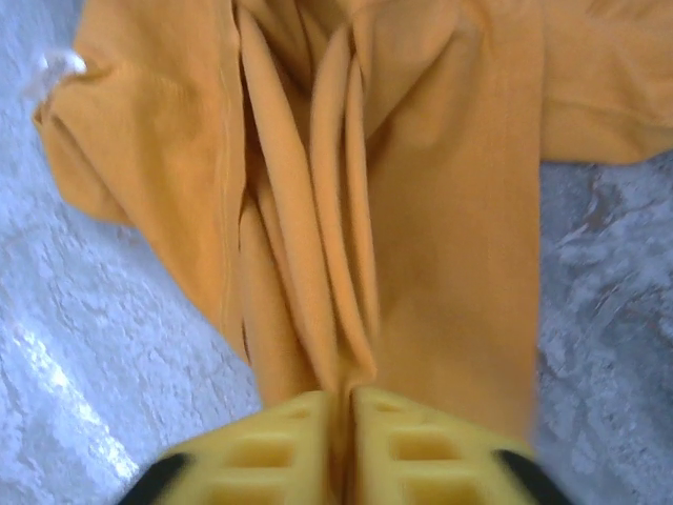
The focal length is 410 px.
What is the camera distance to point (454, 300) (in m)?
0.189

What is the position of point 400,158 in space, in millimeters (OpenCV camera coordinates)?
(29, -44, 191)

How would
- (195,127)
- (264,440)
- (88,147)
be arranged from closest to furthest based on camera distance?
1. (264,440)
2. (88,147)
3. (195,127)

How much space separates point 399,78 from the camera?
17.0 cm

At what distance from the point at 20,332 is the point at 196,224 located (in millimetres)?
92

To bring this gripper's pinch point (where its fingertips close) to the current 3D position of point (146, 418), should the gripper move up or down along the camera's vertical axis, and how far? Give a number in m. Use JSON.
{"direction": "down", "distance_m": 0.035}

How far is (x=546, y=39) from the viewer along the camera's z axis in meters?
0.204

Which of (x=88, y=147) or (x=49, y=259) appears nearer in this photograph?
(x=88, y=147)

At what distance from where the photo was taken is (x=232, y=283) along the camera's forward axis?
165 mm

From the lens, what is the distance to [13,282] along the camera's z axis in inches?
7.29

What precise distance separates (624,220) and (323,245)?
180 mm

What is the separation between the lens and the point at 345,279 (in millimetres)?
113

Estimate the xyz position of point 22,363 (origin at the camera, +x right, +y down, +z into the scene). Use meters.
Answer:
(-0.137, 0.048, 0.176)

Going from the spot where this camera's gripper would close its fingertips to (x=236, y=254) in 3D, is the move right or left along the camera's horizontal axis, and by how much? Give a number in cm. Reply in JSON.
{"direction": "left", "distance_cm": 4.0}

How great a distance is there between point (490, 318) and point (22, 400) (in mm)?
207

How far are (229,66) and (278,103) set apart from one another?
0.036m

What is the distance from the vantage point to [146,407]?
0.175 metres

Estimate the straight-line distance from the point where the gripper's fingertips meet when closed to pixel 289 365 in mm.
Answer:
41

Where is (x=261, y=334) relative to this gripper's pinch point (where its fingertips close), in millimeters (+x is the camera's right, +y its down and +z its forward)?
(-26, -9, 41)

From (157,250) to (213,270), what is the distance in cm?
2.5

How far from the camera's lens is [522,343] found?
187mm

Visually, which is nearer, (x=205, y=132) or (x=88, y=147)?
(x=88, y=147)

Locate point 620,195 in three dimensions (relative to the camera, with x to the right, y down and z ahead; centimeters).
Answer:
(14.9, -3.1, 21.5)

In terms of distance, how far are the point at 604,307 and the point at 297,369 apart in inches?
6.21

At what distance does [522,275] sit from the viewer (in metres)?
0.193

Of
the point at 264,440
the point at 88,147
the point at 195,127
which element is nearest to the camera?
the point at 264,440

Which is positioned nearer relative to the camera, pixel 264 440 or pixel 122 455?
pixel 264 440
